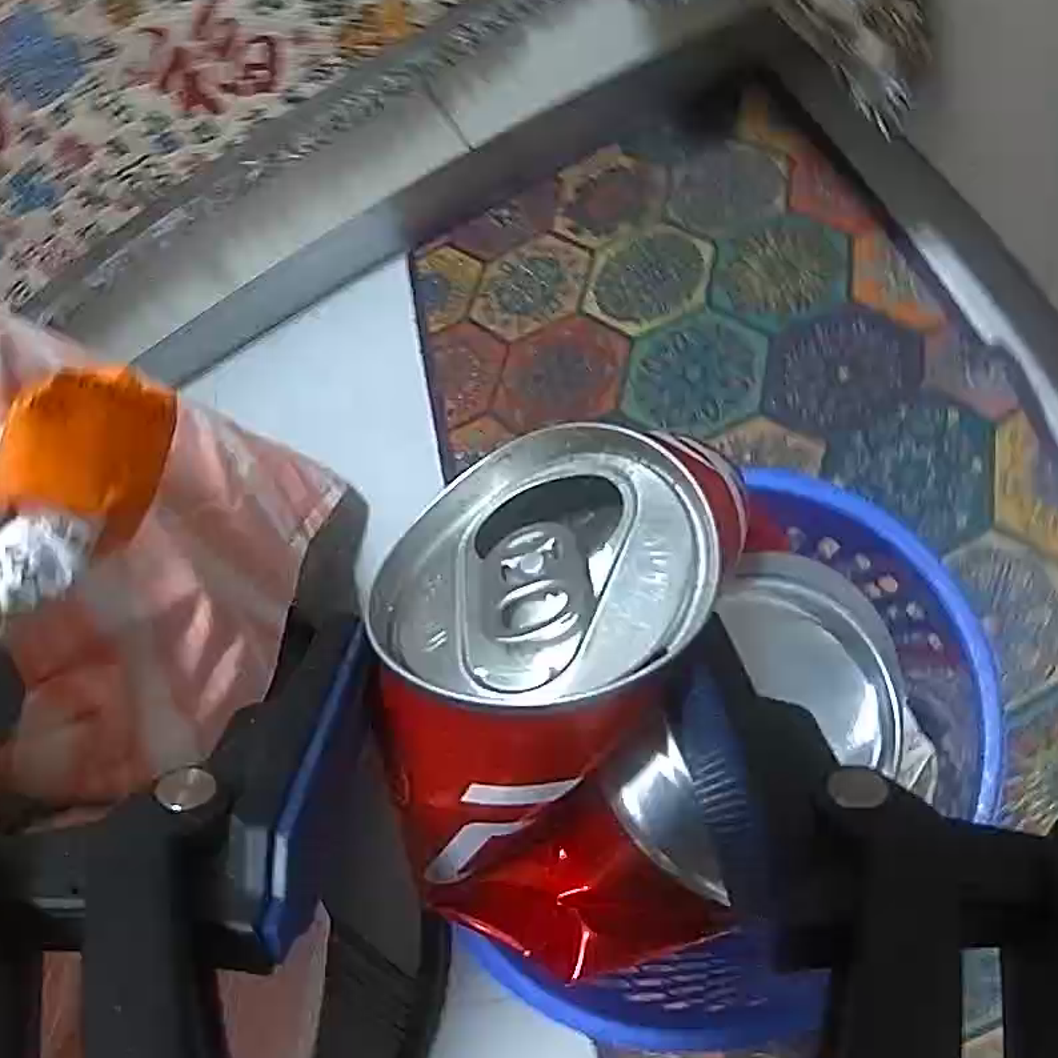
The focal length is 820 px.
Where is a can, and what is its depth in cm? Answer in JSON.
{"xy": [529, 613], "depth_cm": 10.5}
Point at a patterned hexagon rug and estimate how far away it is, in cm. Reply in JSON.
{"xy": [706, 277], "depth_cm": 73.8}
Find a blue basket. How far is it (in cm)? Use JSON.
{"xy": [936, 632], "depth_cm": 28.7}
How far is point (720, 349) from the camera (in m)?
0.691
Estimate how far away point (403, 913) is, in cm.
53.7
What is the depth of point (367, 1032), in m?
0.471
